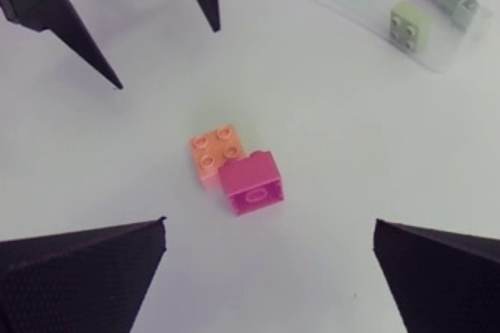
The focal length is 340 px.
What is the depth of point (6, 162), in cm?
24.5
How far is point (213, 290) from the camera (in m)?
0.180
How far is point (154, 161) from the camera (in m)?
0.233
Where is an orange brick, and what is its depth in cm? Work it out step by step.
Pixel: (216, 146)
Opposite edges: (195, 165), (242, 147)
Size in pixels = √((242 − 195)² + (165 − 147)²) = 50 px
True size ≈ 3.1 cm
Distance = focal length × true size / size in pixels = 340 × 3.1 / 50 = 21.1 cm
